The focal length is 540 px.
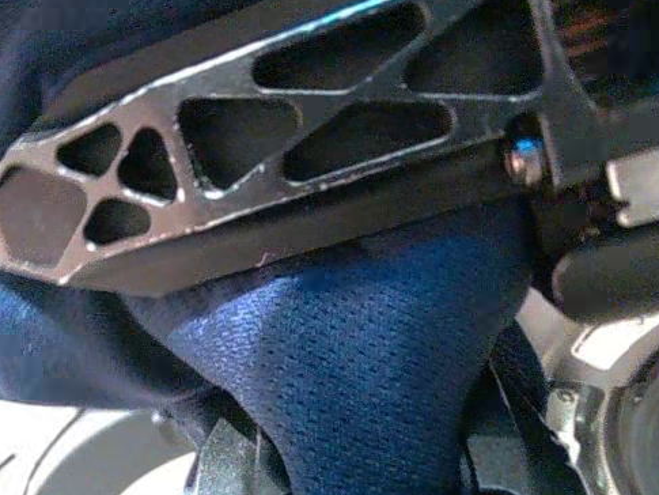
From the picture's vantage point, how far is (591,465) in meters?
0.375

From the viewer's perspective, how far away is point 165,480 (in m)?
0.319

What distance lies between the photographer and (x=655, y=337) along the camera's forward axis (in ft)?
1.016

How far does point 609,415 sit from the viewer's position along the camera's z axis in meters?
0.359

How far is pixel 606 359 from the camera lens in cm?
33.4

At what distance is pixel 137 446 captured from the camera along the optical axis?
316mm

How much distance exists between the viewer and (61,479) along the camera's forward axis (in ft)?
1.076
